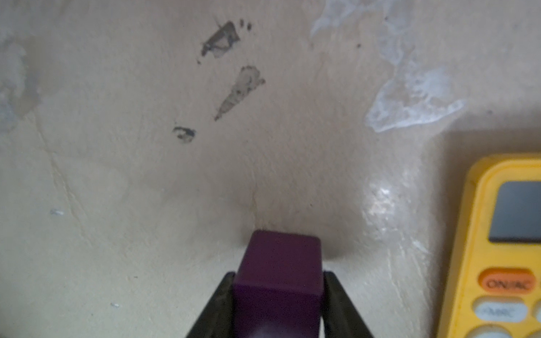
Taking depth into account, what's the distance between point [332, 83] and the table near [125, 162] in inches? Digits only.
3.7
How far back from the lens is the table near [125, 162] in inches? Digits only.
4.4
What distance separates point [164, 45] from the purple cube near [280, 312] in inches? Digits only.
3.9
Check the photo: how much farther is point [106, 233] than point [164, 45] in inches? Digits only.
1.2
